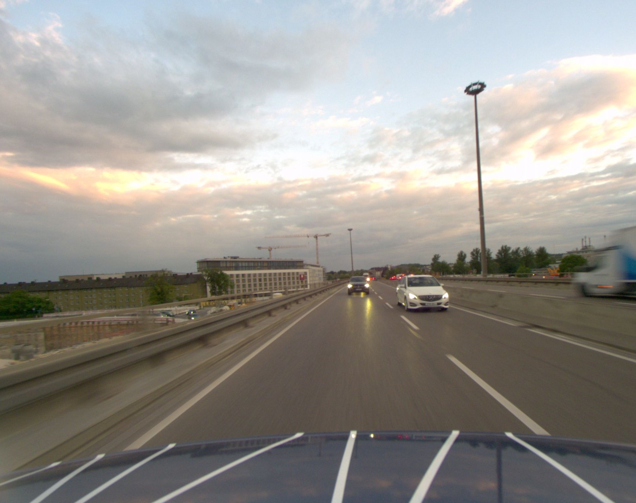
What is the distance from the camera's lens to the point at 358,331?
28.7 ft

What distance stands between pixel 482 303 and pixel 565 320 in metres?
5.55

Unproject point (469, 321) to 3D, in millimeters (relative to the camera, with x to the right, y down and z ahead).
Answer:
(5181, 2359, 9575)

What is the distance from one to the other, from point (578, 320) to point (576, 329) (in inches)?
12.5

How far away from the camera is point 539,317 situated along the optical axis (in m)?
8.46

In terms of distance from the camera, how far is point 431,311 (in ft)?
42.6

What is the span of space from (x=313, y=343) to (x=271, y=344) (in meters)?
1.08

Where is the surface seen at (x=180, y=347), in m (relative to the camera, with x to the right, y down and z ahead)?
(-2.33, 1.68, 5.41)

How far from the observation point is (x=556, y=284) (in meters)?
20.9

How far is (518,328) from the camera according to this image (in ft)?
26.3

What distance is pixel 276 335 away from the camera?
8.99m

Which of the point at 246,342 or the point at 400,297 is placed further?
the point at 400,297

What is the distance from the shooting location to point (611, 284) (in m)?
11.7

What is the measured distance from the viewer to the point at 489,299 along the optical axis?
1218 cm

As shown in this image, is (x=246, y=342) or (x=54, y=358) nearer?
(x=246, y=342)

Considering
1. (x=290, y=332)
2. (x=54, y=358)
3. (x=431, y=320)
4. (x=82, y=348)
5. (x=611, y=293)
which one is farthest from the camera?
(x=82, y=348)

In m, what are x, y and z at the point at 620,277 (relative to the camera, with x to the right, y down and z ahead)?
(12.83, 1.04, 11.29)

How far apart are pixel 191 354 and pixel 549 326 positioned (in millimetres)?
8972

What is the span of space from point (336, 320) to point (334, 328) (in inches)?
79.6

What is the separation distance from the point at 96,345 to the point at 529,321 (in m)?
70.9

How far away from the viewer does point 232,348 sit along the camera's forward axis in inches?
264

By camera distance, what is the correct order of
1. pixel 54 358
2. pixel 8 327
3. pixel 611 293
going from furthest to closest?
pixel 8 327, pixel 54 358, pixel 611 293

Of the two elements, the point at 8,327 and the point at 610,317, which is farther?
the point at 8,327
